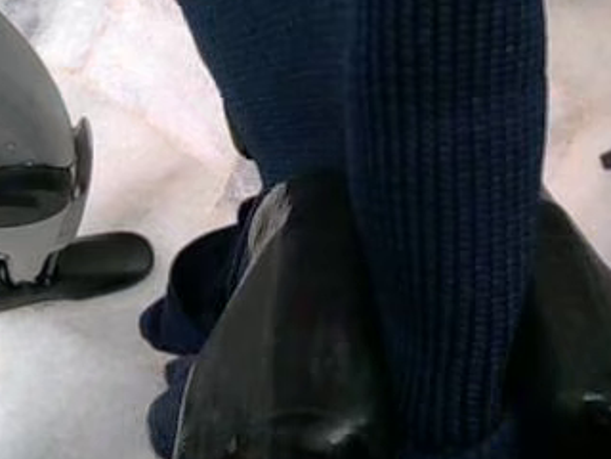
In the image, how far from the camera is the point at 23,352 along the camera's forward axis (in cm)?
86.3

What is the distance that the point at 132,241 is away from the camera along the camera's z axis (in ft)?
2.925

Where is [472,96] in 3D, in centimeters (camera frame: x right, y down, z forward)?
(1.2, -1.0, 5.6)

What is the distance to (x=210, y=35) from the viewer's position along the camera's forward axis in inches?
4.58

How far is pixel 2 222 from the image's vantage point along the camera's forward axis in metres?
0.550

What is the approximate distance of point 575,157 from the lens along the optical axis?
1.020 metres

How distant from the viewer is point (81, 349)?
0.870 m

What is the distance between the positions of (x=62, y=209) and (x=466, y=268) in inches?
21.97

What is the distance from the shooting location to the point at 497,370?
0.060 metres

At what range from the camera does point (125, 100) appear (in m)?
0.957

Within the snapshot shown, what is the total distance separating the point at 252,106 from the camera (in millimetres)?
114

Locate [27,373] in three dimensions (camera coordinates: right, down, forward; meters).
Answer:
(-0.296, 0.154, 0.856)

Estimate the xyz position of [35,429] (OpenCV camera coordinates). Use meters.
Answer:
(-0.282, 0.209, 0.839)
